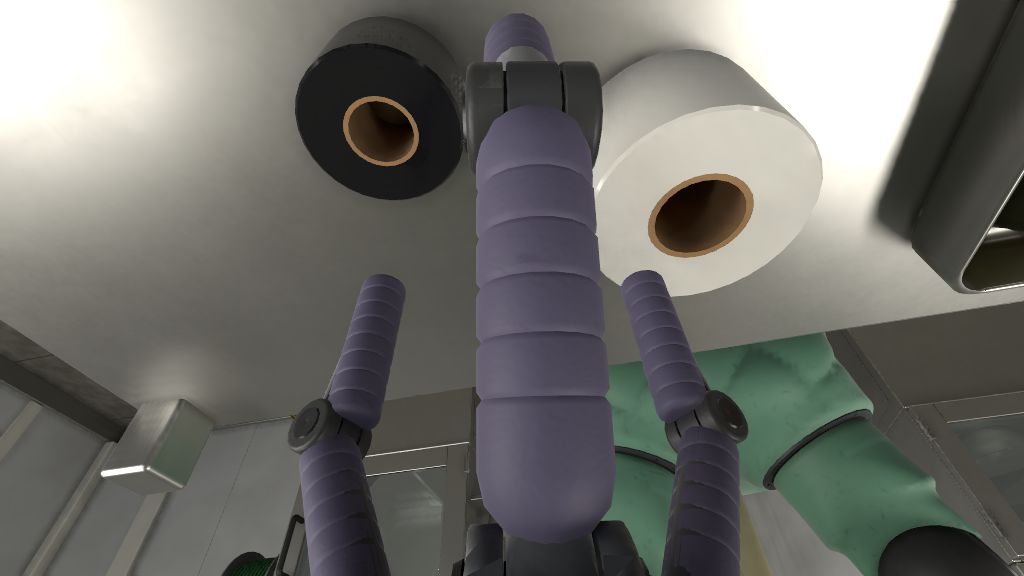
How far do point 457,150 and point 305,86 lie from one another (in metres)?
0.051

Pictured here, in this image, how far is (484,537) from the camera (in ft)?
0.143

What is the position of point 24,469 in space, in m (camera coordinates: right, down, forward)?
(-2.437, 0.907, 2.318)

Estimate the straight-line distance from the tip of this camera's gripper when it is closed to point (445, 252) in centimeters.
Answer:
11.0

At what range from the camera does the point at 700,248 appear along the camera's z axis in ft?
0.570

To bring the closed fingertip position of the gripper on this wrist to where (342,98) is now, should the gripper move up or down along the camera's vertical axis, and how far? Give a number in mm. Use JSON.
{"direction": "up", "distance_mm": 47}

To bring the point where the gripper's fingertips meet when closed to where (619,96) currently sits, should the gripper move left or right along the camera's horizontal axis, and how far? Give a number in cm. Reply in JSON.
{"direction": "right", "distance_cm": 3.7}

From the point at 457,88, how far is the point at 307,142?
0.055 m

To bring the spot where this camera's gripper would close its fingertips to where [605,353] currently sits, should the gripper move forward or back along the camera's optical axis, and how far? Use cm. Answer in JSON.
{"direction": "back", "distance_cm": 8.3}

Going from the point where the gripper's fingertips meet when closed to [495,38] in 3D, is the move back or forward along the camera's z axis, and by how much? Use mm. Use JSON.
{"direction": "back", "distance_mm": 42}

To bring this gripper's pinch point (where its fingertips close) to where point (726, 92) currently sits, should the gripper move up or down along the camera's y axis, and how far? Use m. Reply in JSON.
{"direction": "up", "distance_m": 0.046}

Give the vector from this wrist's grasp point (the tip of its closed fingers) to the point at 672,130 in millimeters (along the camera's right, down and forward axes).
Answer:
(47, -33, 9)

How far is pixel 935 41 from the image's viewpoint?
0.171m

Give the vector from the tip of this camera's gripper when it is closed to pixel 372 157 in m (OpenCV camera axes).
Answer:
(-0.051, -0.032, 0.035)

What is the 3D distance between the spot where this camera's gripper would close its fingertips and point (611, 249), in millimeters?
54

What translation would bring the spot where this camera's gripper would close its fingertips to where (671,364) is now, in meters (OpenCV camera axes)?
(0.041, 0.034, -0.008)

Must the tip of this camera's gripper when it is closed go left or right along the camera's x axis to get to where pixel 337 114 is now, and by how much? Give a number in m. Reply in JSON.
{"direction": "left", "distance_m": 0.058}

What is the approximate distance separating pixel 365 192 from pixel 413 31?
0.189ft

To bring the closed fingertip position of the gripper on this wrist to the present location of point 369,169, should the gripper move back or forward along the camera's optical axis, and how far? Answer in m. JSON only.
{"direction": "forward", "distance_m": 0.037}

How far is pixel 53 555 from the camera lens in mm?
2322
